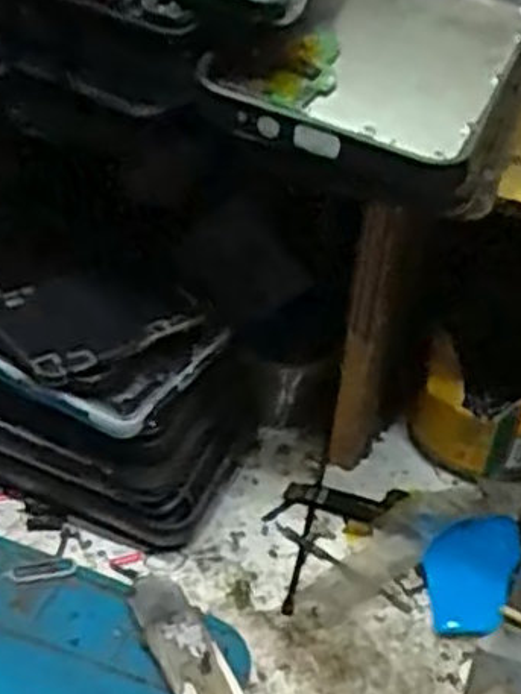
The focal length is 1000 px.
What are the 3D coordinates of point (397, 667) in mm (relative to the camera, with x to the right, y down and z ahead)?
(49, 116, 350)

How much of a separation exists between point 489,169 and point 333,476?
156 millimetres

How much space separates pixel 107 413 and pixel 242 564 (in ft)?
0.290

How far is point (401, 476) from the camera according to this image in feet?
1.395

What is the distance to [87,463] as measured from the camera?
367 millimetres

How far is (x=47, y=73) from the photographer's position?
0.334 metres

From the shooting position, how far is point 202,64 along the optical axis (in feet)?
0.933

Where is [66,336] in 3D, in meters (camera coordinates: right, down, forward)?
(-0.066, -0.003, 0.342)

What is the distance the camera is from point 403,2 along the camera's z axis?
34.0 cm

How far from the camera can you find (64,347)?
340 millimetres

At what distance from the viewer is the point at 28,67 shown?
1.101 ft

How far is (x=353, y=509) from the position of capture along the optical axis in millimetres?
408

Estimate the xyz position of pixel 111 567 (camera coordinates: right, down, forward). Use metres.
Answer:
(-0.057, 0.084, 0.376)

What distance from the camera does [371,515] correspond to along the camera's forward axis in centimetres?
40.3

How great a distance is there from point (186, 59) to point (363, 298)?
118 mm
